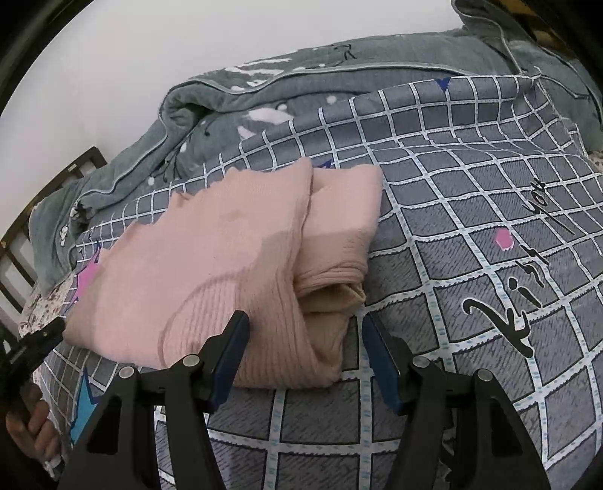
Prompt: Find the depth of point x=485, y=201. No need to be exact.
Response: 14 cm

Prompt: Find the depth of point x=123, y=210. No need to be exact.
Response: 36 cm

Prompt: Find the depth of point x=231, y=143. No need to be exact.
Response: 32 cm

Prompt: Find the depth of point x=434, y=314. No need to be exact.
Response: 10 cm

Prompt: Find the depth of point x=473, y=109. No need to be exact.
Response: 20 cm

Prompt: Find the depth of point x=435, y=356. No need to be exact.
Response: 8 cm

